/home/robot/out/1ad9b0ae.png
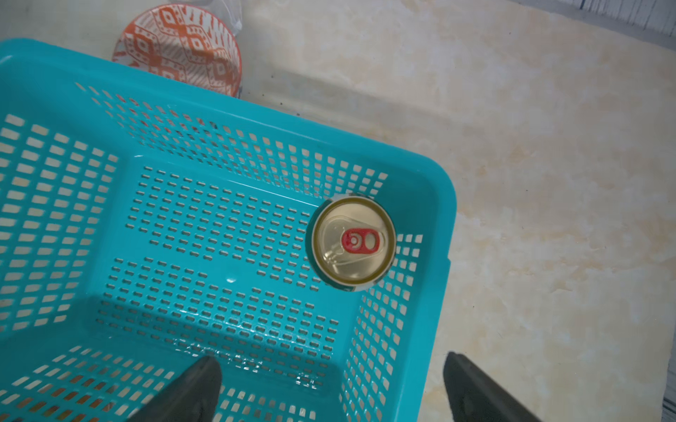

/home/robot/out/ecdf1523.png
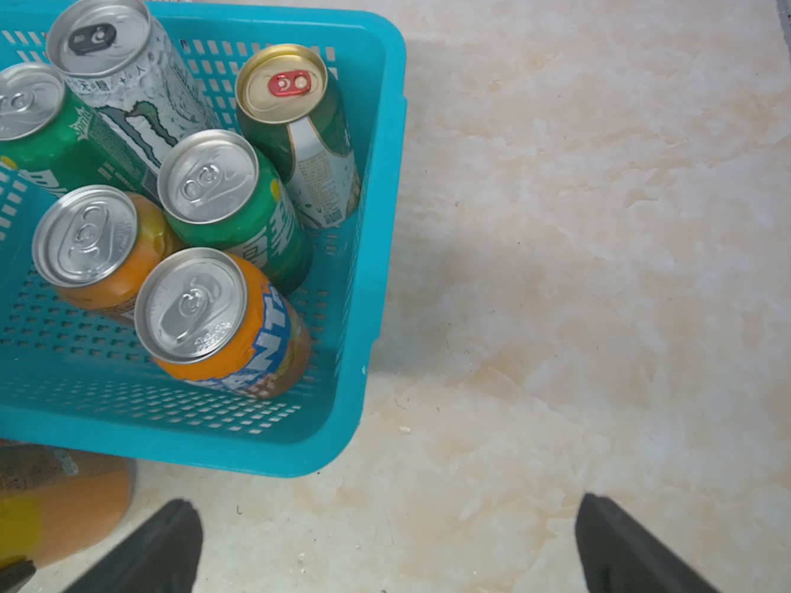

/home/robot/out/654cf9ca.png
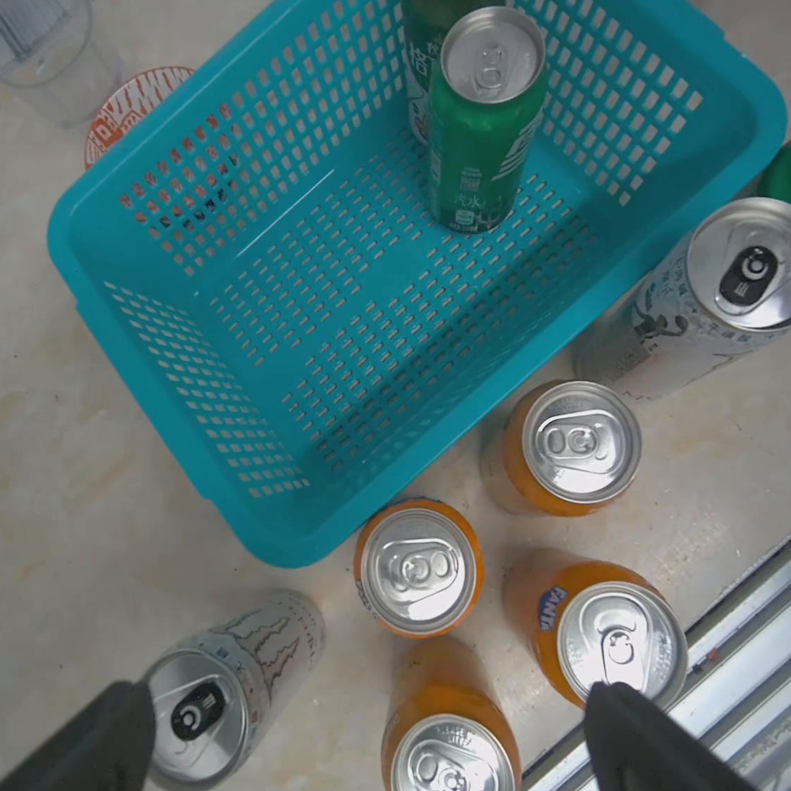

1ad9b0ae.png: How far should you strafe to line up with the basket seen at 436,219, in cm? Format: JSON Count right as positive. {"right_cm": 7.3}
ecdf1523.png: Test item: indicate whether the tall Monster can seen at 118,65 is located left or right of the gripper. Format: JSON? {"answer": "left"}
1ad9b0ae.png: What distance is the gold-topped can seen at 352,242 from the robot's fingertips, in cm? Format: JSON {"answer_cm": 7.2}
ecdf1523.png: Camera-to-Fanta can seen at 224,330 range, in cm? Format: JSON {"answer_cm": 18.4}
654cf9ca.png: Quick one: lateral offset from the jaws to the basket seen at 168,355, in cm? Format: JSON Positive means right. {"right_cm": -11.5}
